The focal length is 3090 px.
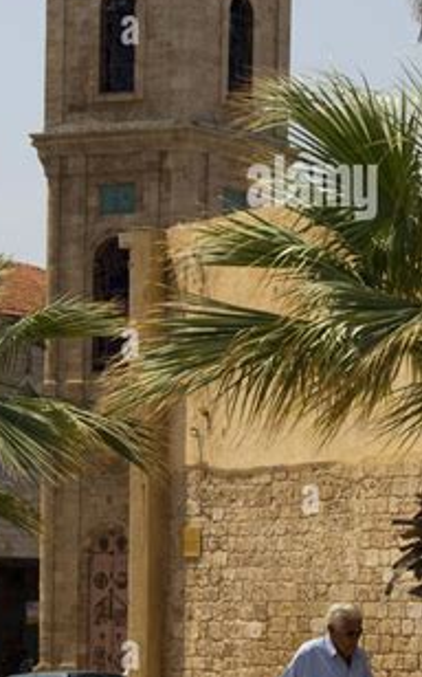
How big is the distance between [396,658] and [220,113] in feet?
156

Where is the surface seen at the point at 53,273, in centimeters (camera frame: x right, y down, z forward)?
(-379, -157, 7459)

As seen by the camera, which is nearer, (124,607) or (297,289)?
(297,289)

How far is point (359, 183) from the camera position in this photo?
55.7ft

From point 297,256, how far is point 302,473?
1298cm

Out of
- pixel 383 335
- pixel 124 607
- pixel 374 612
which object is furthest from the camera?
pixel 124 607

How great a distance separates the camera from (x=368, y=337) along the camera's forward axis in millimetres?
16442

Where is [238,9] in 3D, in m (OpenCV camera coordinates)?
(0.69, -8.32, 77.99)

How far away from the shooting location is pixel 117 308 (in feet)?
78.5

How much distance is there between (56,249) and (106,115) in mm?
3505

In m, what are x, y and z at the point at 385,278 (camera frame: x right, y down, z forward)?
(0.97, -0.34, 17.12)

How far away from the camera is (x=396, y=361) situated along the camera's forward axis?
16582 millimetres

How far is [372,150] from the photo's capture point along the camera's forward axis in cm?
1686

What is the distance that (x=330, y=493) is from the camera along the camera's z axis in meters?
29.6

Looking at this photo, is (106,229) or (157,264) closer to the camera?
(157,264)

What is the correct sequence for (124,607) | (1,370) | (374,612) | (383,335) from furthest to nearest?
1. (124,607)
2. (374,612)
3. (1,370)
4. (383,335)

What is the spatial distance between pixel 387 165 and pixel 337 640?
2.66 meters

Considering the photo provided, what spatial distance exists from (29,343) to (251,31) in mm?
55961

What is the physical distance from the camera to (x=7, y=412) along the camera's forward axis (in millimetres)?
21803

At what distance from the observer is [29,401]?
72.5 feet

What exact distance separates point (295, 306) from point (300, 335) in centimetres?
43

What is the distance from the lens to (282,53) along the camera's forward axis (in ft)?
261

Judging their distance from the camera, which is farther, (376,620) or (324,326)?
(376,620)
